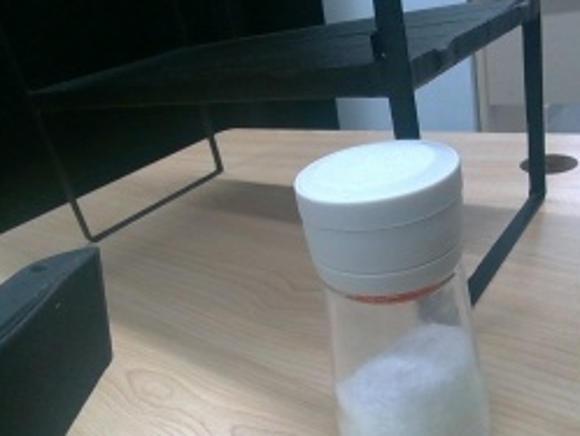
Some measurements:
Q: At what distance from the camera does the shaker @ (399, 311) appear?
A: 0.175m
Q: At what distance from the camera does the point at (569, 50) appear?
A: 1.382m
Q: At what distance from the camera does the point at (243, 59) appear?
A: 0.356m
Q: At what distance from the camera does the point at (8, 304) appear?
A: 0.072m
Q: At what distance from the camera does the point at (40, 22) appear?
A: 1.318m
Q: At what distance from the camera does the point at (154, 273) appear?
A: 0.447m
Q: What distance separates the point at (243, 59) from the shaker @ (399, 311)?
A: 0.242m
